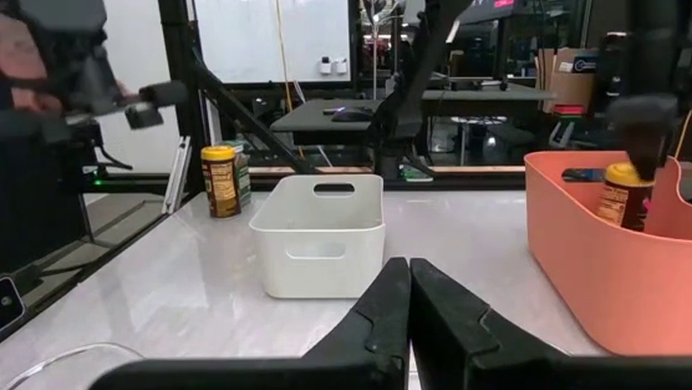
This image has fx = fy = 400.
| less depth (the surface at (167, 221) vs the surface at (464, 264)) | the surface at (464, 264) |
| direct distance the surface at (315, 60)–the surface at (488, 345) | 255 cm |
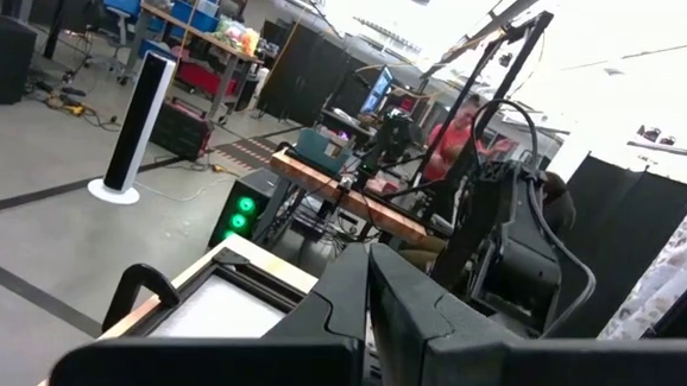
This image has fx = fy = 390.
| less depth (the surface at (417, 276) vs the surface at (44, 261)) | the surface at (417, 276) |
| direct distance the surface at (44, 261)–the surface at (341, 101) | 223 cm |
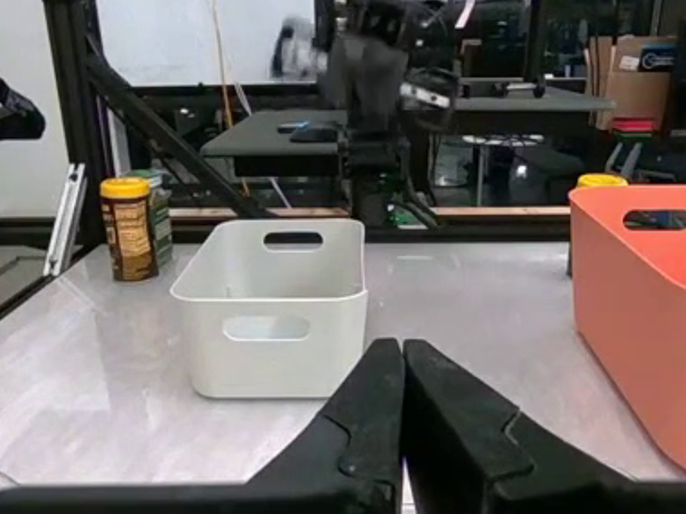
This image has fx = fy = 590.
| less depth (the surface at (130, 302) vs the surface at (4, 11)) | the surface at (130, 302) |
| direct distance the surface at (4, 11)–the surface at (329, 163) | 211 cm |
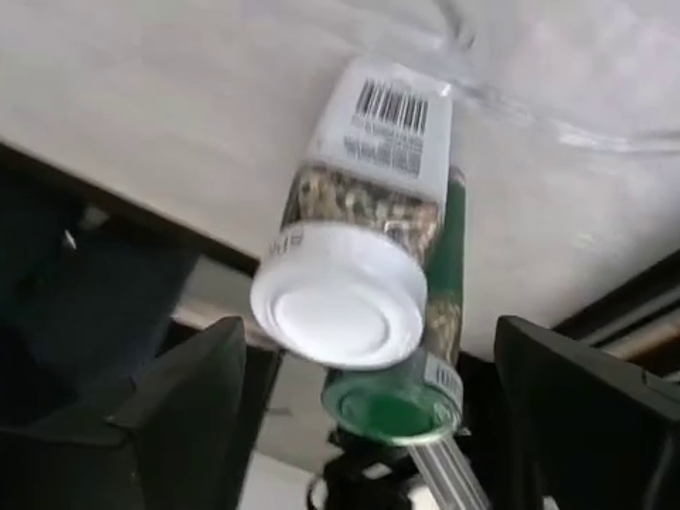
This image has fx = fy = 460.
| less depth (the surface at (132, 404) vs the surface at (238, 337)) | the surface at (132, 404) |
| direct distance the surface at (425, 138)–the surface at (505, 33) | 5 cm |
